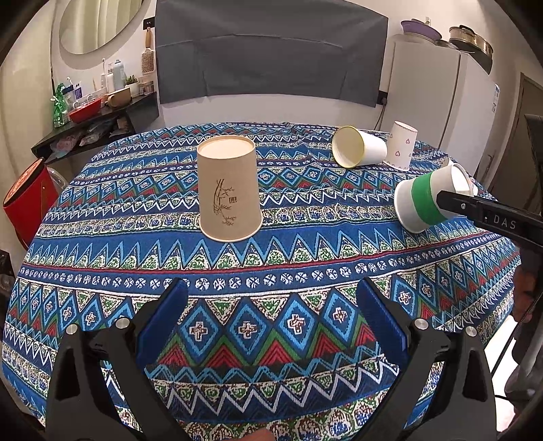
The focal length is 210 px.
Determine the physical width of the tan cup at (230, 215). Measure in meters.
0.054 m.
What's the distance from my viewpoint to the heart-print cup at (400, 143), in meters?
0.338 m.
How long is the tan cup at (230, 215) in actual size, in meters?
0.103 m.
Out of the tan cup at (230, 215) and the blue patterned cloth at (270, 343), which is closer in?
The blue patterned cloth.
